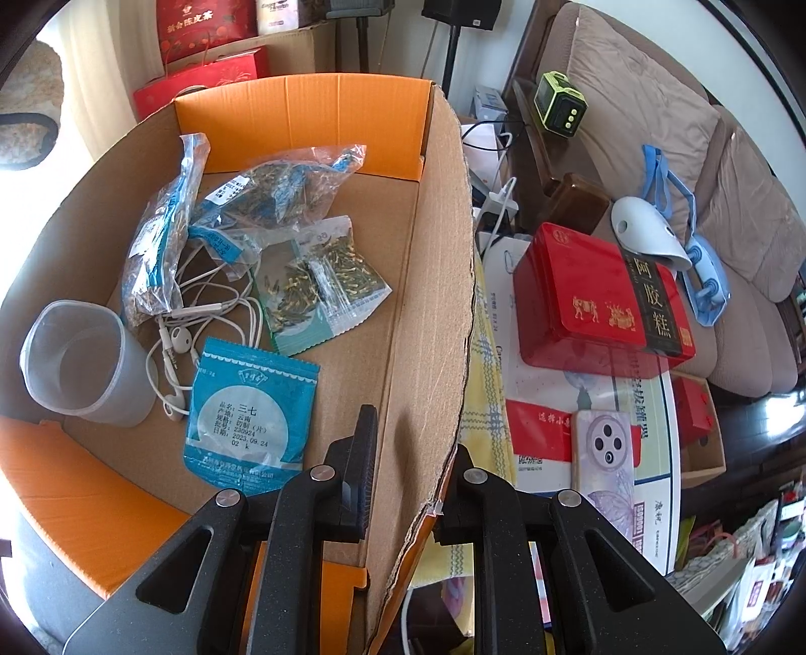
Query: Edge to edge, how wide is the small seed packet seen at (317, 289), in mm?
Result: roughly 69 mm
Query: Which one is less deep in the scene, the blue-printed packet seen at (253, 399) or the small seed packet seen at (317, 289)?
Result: Looks like the blue-printed packet.
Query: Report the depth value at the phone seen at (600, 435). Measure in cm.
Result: The camera is 23.0 cm from the phone seen at (600, 435).
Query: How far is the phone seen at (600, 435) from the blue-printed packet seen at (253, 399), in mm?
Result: Best guess: 282 mm.
